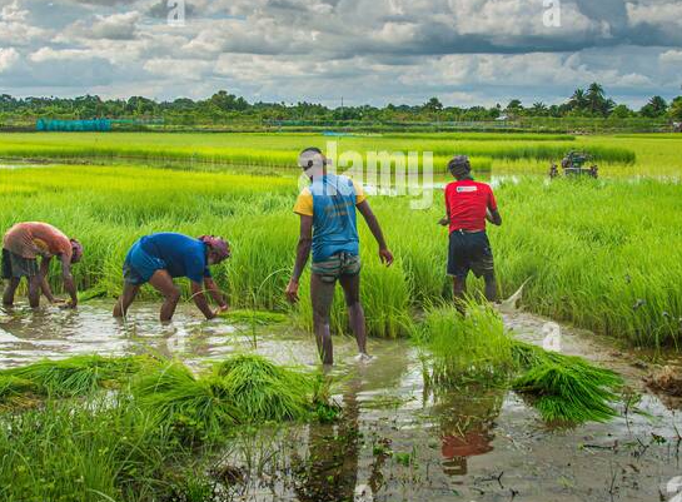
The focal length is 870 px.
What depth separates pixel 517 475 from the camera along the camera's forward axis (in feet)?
17.8

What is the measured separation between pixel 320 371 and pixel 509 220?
6.75 metres

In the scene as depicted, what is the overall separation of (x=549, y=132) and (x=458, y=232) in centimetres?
5740

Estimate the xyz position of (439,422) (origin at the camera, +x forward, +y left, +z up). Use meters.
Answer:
(6.46, -0.74, -1.27)

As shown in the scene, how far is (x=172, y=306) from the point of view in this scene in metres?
9.04

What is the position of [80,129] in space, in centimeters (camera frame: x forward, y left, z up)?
(7837, 2329, 1094)

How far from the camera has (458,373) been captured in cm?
754

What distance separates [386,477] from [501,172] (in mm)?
25178

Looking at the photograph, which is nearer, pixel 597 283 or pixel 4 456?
pixel 4 456

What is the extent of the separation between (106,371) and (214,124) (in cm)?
7280

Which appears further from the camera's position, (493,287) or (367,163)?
(367,163)

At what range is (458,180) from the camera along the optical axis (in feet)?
30.9

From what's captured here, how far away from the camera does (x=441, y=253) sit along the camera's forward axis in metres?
11.0

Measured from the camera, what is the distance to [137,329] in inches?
363

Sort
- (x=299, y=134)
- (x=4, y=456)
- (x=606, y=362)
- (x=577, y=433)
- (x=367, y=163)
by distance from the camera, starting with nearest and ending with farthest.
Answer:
(x=4, y=456), (x=577, y=433), (x=606, y=362), (x=367, y=163), (x=299, y=134)

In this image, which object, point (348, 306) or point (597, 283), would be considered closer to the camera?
point (348, 306)

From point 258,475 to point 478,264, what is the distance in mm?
4734

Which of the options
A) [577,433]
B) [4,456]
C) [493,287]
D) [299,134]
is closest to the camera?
[4,456]

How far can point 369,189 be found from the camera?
2311cm

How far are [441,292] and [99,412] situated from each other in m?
5.57

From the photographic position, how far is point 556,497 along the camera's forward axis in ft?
16.5

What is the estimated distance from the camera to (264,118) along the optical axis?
3118 inches

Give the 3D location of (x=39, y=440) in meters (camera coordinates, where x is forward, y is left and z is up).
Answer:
(5.19, 1.77, -1.11)
